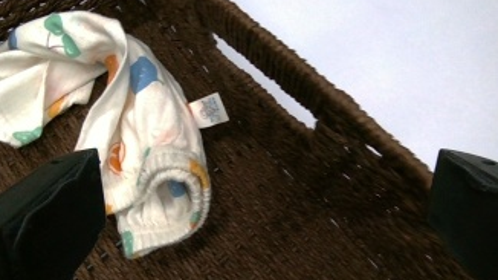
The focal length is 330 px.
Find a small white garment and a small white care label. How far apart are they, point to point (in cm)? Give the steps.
Small white garment: pixel (34, 77), depth: about 23.8 cm
Small white care label: pixel (206, 109), depth: about 23.2 cm
Gap across the image: about 12.8 cm
Depth gap = 23.8 - 23.2 = 0.6 cm
Distance = sqrt(gap across the image^2 + depth gap^2) = sqrt(12.8^2 + 0.6^2) = 12.8 cm
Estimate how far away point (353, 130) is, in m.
0.13
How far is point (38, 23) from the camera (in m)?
0.22
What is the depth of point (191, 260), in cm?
22.1
